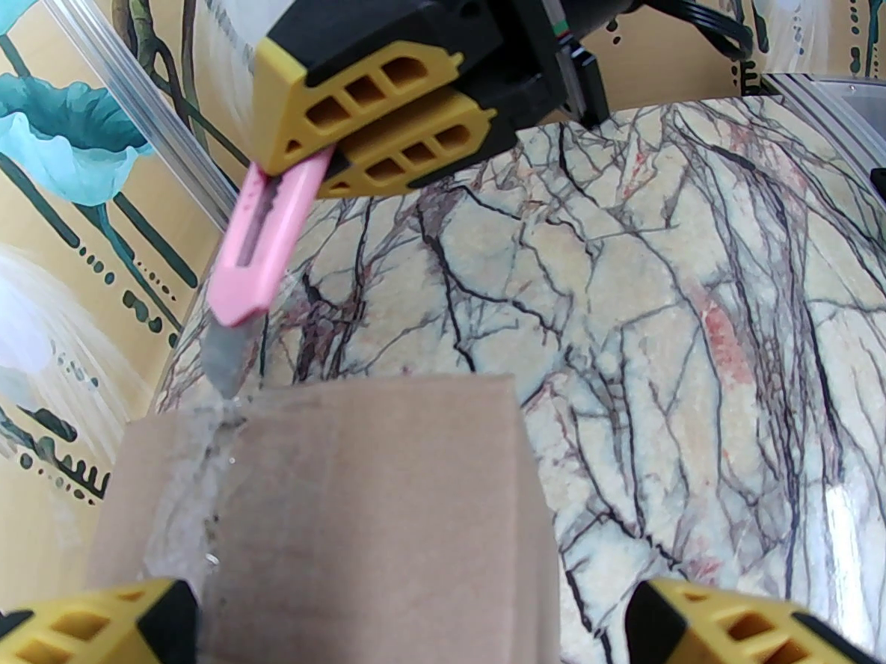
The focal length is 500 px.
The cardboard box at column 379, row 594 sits 0.9 centimetres from the gripper's fingertips.
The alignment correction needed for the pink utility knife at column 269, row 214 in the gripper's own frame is 3.2 centimetres left and 6.1 centimetres up.
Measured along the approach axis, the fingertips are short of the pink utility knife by 7.9 centimetres.
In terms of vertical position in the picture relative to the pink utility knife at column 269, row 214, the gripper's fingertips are further down.
